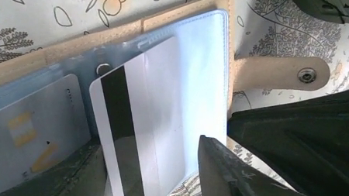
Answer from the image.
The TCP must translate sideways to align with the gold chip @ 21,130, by 46 mm to the left.
